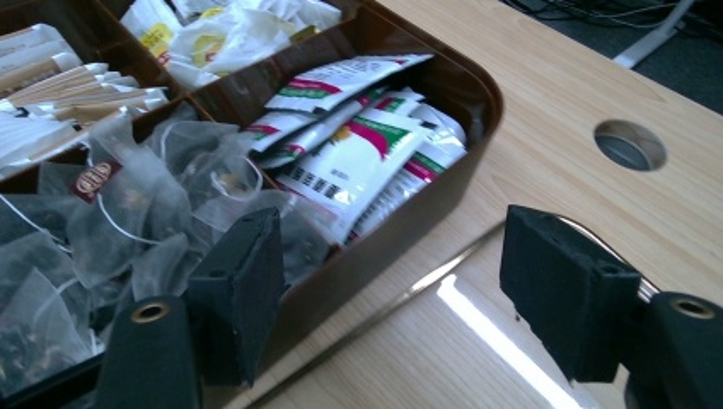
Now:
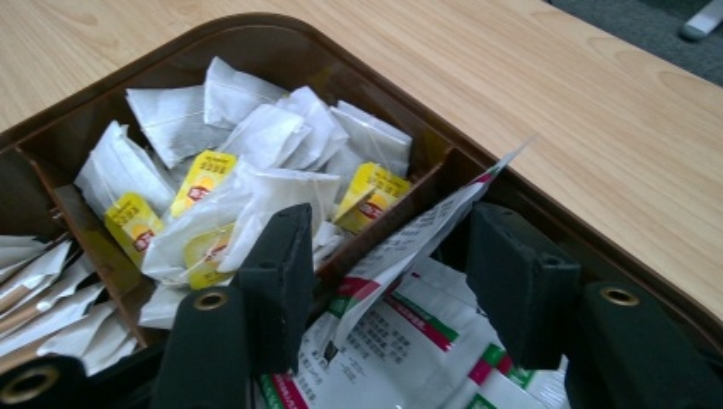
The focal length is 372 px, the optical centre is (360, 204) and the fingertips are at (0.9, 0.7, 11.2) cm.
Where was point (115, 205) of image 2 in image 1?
[147, 33]
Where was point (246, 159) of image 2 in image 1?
[236, 2]
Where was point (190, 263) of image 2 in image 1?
[197, 59]
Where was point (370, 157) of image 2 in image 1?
[315, 24]
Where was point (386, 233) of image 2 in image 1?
[321, 60]
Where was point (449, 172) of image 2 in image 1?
[361, 27]
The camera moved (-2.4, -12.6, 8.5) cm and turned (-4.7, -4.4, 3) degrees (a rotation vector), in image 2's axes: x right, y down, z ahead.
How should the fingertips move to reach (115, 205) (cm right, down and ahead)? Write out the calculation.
In image 1: (147, 33)
Lens distortion: small
Corrected for the turn = (147, 33) rotated by (4.7, 4.4, -3) degrees = (167, 13)
Parallax in y = 13 - 205 = -192 px
Pixels from centre = 13 - 204 = -191 px
Depth = (focal length * move down - pixels from centre * move ahead) / parallax = (372 * (-12.6) - (-191) * 8.5) / (-192) = (-4687.2 - (-1623.5)) / (-192) = -3063.7 / (-192) = 16.0 cm
Right of the camera ≈ -10.7 cm
Down from the camera ≈ 0.0 cm
Offset = (right, down, depth) - fingertips = (-10.7, 0.0, 16.0) - (0.9, 0.7, 11.2) = (-11.6, -0.7, 4.8) cm
Between the fingers? no
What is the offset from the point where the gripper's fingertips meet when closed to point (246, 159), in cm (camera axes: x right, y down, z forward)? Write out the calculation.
In image 1: (236, 2)
Lens distortion: small
Corrected for the turn = (236, 2) rotated by (4.7, 4.4, -3) degrees = (250, -28)
Parallax in y = -28 - 159 = -187 px
Pixels from centre = -28 - 204 = -232 px
Depth = (focal length * move down - pixels from centre * move ahead) / parallax = (372 * (-12.6) - (-232) * 8.5) / (-187) = (-4687.2 - (-1972)) / (-187) = -2715.2 / (-187) = 14.5 cm
Right of the camera = (x - centre x) * depth / focal length = (246 - 360) * 14.5 / 372 = -4.4 cm
Down from the camera = (y - centre y) * depth / focal length = (159 - 204) * 14.5 / 372 = -1.8 cm
Offset = (right, down, depth) - fingertips = (-4.4, -1.8, 14.5) - (0.9, 0.7, 11.2) = (-5.3, -2.5, 3.3) cm
Between the fingers? no
